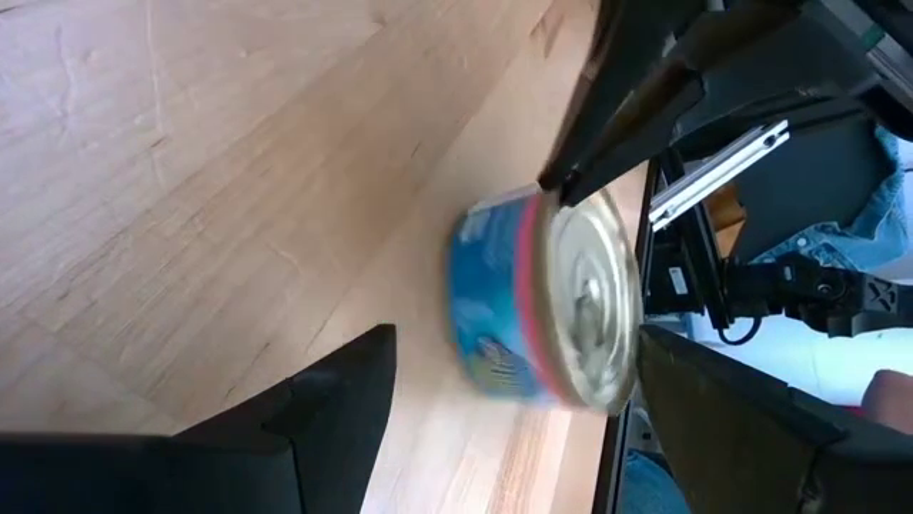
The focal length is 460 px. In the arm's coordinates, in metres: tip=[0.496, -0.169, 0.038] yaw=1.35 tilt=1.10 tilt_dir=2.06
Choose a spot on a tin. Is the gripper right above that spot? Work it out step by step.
Tin: at (549, 307)
Spot straight below the gripper: (376, 351)
Offset right in the picture ≈ 0.025 m
Offset up in the picture ≈ 0.012 m
Picture right, in the arm's axes = (cos(yaw), sin(yaw)) = (cos(1.35), sin(1.35)) = (0.219, 0.976)
Picture up, in the arm's axes = (-sin(yaw), cos(yaw)) = (-0.976, 0.219)
Move = offset right * picture right + offset up * picture up = 0.025 * (0.219, 0.976) + 0.012 * (-0.976, 0.219) = (-0.006, 0.027) m
Goal = tip + move = (0.496, -0.169) + (-0.006, 0.027) = (0.490, -0.142) m
Distance to move = sqrt((-0.006)^2 + 0.027^2) = 0.028 m
Lined up (within 0.02 m)? 0.028 >= 0.02, so no
